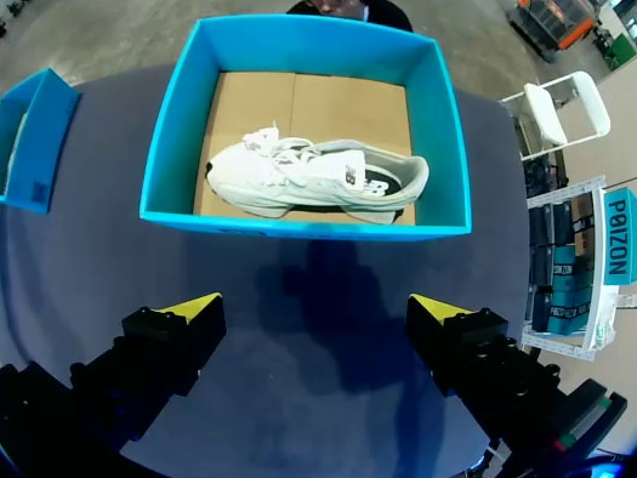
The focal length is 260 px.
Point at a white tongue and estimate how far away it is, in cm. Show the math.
Position in the image: (343, 165)
Endpoints: (303, 170), (364, 170)
Span in the image = 364 - 303 = 61 px
Actual span: about 7.0 cm
Depth = focal length * actual span / span in the image = 260 * 7.0 / 61 = 29.8 cm
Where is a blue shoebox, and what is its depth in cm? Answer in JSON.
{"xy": [297, 44], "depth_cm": 34.7}
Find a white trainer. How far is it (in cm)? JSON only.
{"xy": [268, 175], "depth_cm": 29.9}
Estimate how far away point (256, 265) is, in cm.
36.4
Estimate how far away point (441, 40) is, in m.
1.51
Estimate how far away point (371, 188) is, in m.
0.35
